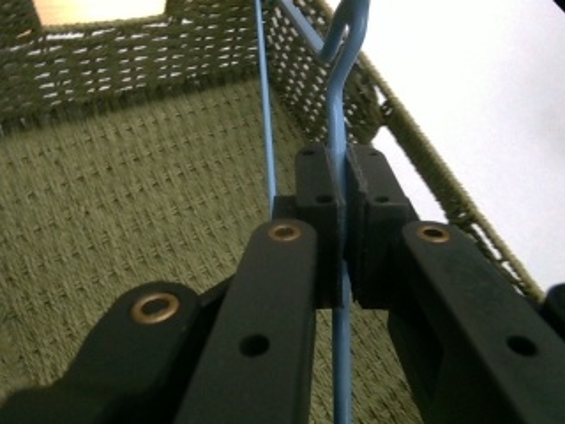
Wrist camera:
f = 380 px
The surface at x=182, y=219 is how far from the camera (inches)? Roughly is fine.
Estimated at 11 inches.

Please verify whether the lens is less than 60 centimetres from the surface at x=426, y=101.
Yes.

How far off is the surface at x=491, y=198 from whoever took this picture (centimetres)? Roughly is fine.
It's 38 centimetres away.

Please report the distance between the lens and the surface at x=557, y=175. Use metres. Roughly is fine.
The camera is 0.43 metres from the surface at x=557, y=175.

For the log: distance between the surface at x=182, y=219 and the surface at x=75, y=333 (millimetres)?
My estimate is 97 millimetres.

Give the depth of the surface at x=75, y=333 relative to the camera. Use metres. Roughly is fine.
It's about 0.24 metres away.

